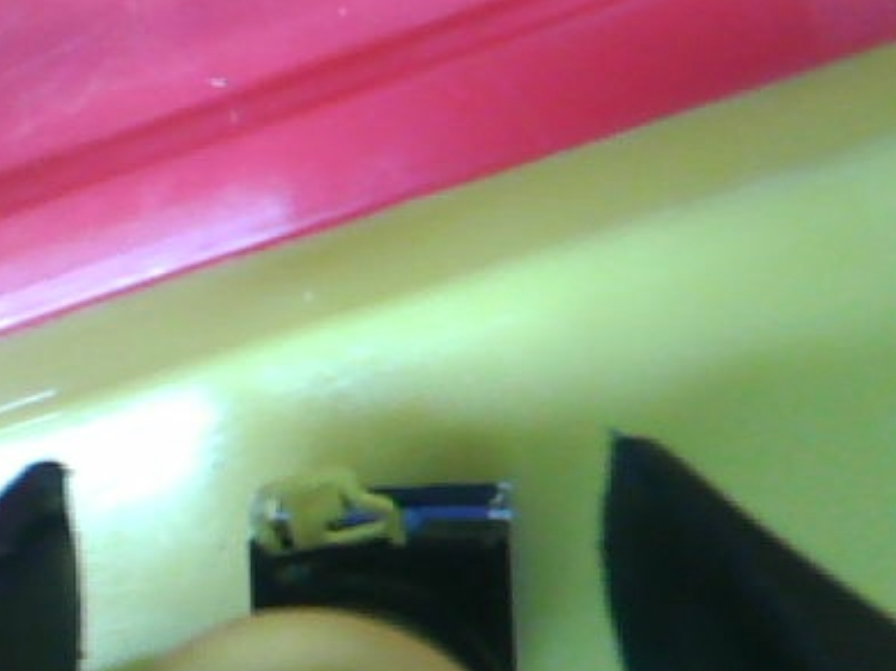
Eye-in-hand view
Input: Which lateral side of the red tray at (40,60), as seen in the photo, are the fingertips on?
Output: Right
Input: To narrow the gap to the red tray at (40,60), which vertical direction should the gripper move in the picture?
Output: Up
